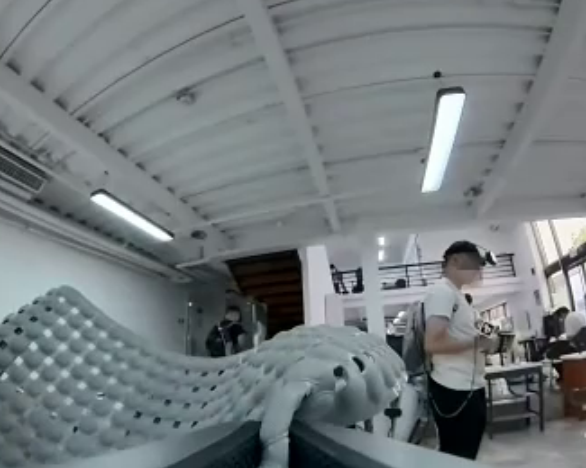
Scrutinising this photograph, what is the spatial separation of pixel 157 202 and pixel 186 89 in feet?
4.31

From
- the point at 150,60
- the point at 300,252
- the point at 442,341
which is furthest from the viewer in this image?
the point at 300,252

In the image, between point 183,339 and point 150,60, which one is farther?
point 183,339

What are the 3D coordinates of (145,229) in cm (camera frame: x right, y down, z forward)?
(-162.5, -8.8, 280.1)

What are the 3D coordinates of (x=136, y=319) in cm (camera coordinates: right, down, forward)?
(-240.7, 125.1, 365.5)

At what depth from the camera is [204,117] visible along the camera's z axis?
2.03 meters

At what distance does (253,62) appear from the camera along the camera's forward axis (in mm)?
1663

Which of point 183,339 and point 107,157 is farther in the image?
point 183,339

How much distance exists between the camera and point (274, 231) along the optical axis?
12.471ft

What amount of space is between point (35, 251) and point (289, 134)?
3081 millimetres

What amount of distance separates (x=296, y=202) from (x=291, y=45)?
5.112 feet

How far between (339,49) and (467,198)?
2.55m

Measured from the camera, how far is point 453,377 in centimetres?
109.8

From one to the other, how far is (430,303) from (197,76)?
196.5 centimetres

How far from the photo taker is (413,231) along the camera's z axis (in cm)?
340.7

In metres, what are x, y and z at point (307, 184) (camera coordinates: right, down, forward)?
(0.155, -0.534, 2.963)

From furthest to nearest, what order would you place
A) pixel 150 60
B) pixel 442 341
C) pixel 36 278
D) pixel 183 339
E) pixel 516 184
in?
1. pixel 183 339
2. pixel 516 184
3. pixel 36 278
4. pixel 150 60
5. pixel 442 341

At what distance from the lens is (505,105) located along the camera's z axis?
1.89 meters

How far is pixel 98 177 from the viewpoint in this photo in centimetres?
243.2

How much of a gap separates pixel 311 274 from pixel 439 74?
2.85m

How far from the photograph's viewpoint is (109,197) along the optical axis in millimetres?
2218

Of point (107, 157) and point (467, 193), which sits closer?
point (107, 157)

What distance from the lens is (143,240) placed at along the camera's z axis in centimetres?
370.3
